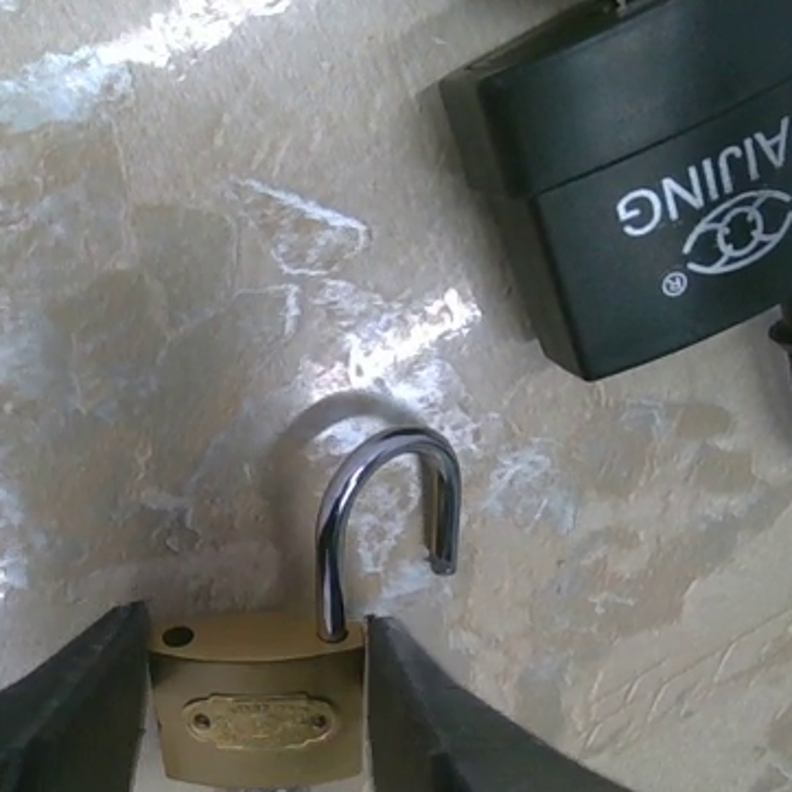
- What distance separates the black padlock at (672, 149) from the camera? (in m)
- About 0.112 metres.
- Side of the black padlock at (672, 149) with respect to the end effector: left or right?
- Right.
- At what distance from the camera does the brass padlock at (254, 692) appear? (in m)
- About 0.142 metres.
